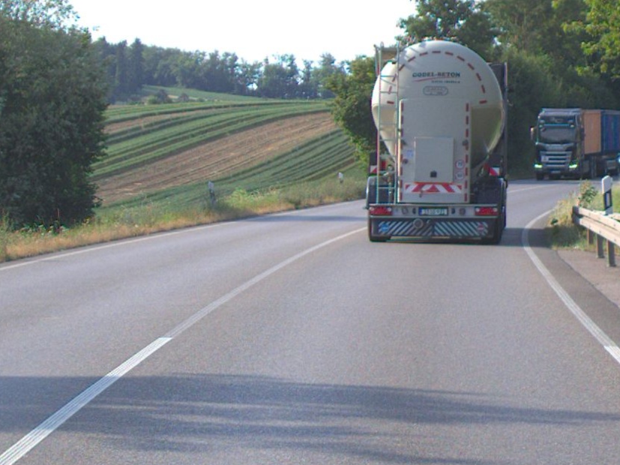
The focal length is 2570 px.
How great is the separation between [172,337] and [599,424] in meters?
7.15

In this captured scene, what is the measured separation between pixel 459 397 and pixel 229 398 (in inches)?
58.8

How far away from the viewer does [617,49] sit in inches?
1804

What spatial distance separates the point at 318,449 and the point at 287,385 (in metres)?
3.83

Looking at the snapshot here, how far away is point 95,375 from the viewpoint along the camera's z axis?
59.4 ft

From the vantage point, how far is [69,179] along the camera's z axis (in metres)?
70.5

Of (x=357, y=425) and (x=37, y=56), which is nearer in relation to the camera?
(x=357, y=425)

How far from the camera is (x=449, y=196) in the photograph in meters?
47.1

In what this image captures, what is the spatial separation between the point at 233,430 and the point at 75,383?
9.61 ft

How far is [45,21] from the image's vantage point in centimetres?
7016

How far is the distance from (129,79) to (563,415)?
179 feet

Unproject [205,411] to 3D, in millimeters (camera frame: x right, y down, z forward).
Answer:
(-628, 1073, 15556)

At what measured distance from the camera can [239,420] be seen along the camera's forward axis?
14997mm

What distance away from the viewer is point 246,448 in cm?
1364

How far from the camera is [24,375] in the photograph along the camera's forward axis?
18085 millimetres

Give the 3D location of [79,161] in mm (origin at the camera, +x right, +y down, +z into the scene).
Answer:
(-6363, -1949, 70831)

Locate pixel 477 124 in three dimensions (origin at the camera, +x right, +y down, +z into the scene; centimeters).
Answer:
(307, -196, 4719)

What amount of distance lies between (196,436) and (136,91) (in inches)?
2198

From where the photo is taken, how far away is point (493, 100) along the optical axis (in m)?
46.9
